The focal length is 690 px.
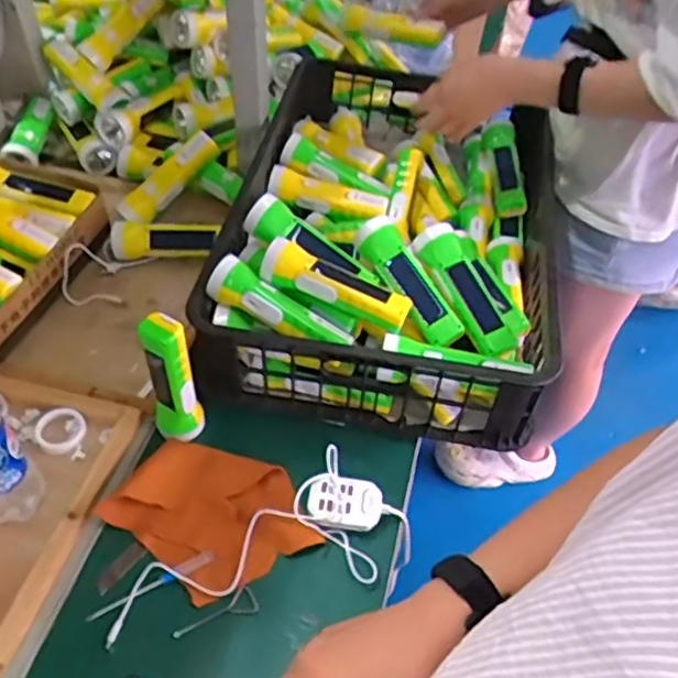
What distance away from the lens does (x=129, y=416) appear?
80.2 centimetres

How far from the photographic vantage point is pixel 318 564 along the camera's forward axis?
2.310 feet

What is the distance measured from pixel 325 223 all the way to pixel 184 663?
595mm

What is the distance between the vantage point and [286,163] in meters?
1.025

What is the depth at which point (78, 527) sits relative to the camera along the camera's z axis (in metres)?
0.696

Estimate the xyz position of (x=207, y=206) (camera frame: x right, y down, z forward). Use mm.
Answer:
(-209, -210, 1100)

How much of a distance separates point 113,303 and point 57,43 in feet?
1.694

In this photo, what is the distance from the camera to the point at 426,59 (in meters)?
1.464

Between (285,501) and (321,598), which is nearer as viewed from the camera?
(321,598)

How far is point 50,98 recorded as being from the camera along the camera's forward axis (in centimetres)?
116.8

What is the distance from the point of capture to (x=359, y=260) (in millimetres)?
859

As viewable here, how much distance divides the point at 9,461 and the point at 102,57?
760mm

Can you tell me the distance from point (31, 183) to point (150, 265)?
0.646ft

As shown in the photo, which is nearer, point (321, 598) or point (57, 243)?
point (321, 598)

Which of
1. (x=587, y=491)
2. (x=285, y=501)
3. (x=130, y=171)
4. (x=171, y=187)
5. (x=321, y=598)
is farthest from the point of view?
(x=130, y=171)

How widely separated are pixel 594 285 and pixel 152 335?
679 millimetres

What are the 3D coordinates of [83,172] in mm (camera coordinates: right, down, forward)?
(-414, -270, 1121)

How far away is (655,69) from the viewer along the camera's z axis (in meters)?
0.735

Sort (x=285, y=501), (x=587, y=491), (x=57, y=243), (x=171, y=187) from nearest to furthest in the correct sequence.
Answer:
(x=587, y=491)
(x=285, y=501)
(x=57, y=243)
(x=171, y=187)

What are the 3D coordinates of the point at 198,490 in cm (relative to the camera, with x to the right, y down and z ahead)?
(-14.9, 16.1, 73.9)

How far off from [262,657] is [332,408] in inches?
11.27

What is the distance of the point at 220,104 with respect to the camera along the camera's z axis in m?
1.161

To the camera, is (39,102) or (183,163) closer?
(183,163)
